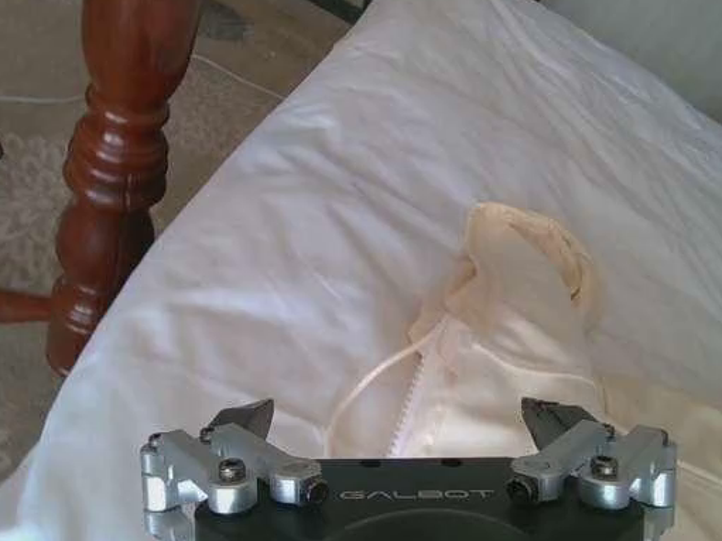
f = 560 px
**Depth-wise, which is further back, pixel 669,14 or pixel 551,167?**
pixel 669,14

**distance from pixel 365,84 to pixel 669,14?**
3.217m

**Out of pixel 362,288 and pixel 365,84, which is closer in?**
pixel 362,288

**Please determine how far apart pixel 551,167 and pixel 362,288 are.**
0.379m

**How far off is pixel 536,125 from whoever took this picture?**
0.734m

